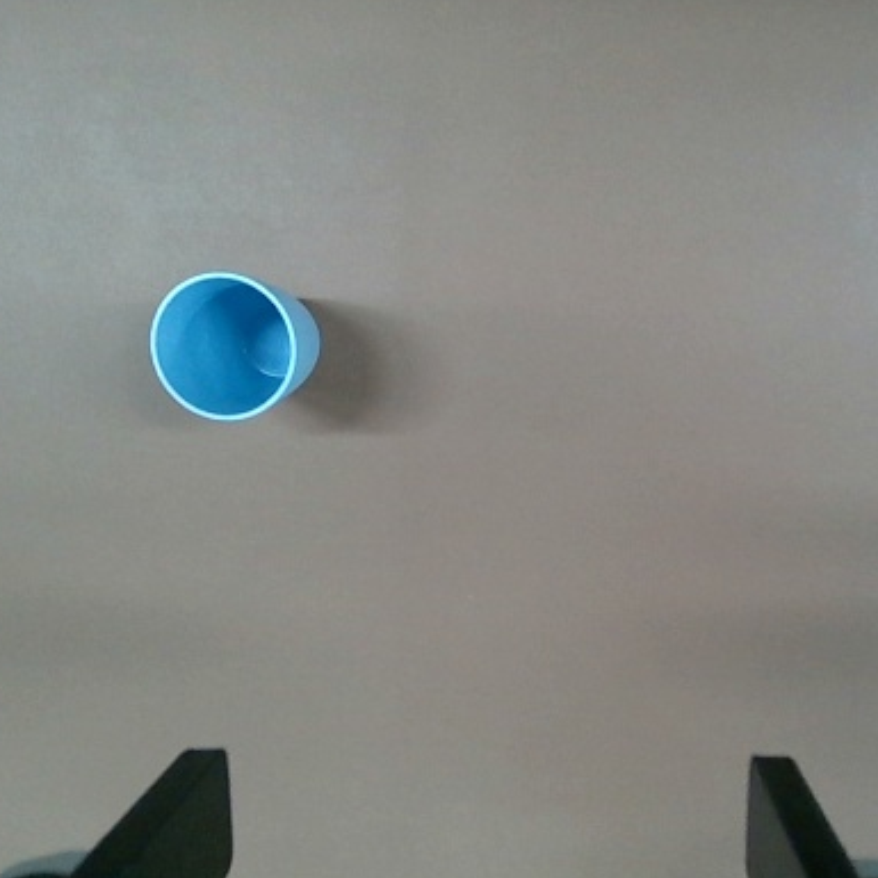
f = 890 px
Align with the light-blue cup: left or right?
left

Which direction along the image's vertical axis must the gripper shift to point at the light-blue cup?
up

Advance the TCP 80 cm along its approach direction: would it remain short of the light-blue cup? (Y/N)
N

